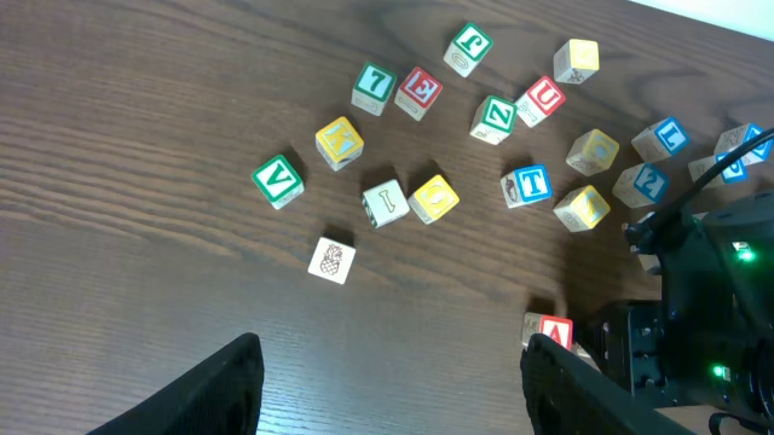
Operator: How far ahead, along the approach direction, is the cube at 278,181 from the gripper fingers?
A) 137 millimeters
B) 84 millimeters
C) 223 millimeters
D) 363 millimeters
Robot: C) 223 millimeters
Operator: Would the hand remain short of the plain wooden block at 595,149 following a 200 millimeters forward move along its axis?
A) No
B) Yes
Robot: B) Yes
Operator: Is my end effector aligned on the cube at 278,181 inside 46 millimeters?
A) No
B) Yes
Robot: A) No
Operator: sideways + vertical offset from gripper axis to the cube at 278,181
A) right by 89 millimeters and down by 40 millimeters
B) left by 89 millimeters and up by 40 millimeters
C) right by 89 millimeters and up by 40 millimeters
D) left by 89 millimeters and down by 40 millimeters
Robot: D) left by 89 millimeters and down by 40 millimeters
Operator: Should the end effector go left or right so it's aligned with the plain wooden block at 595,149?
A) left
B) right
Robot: B) right
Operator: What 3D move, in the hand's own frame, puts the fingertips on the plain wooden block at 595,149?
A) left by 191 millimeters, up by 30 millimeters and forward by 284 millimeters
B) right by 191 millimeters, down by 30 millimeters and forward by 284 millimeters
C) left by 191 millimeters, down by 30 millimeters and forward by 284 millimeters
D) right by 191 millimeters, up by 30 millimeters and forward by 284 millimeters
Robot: B) right by 191 millimeters, down by 30 millimeters and forward by 284 millimeters
